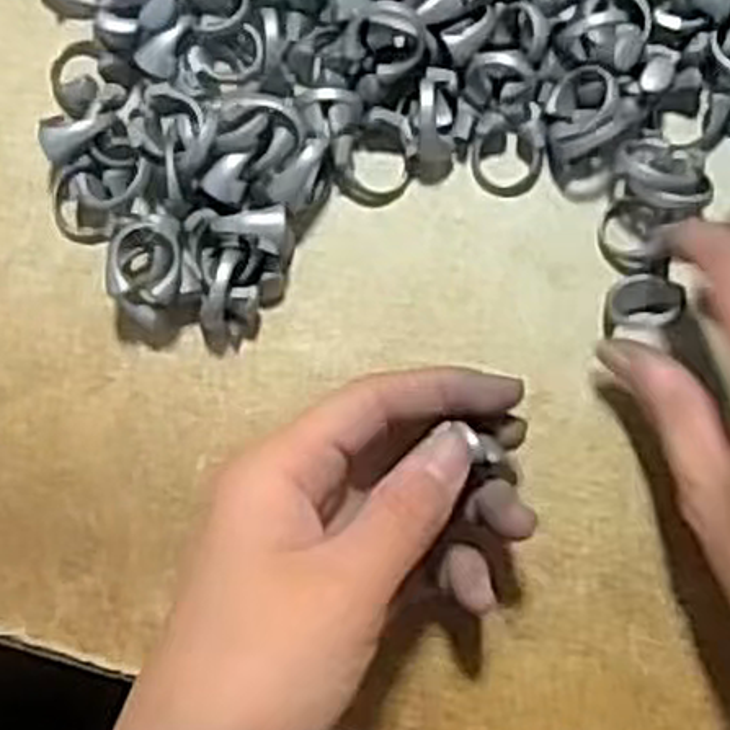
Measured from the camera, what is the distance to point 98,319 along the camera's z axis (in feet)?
1.180

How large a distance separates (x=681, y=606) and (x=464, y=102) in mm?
160

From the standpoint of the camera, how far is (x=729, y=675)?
35.6 cm

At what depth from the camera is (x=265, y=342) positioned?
362 mm

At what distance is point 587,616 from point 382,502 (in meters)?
0.089

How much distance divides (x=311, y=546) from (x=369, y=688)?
72 millimetres

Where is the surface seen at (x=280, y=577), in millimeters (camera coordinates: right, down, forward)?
(-20, 49, 283)

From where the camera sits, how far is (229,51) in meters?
0.371

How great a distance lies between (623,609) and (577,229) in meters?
0.112

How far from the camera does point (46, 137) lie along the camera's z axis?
0.350 metres

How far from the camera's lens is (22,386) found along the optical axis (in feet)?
1.167

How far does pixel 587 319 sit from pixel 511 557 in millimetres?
74

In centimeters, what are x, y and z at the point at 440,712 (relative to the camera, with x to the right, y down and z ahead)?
(2.0, 9.6, 34.8)

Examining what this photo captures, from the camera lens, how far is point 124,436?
0.356 m

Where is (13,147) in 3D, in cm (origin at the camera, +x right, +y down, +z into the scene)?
(-11.0, -6.8, 36.7)

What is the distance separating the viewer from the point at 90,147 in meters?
0.355

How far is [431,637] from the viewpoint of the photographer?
1.150ft

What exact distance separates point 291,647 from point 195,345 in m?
0.115
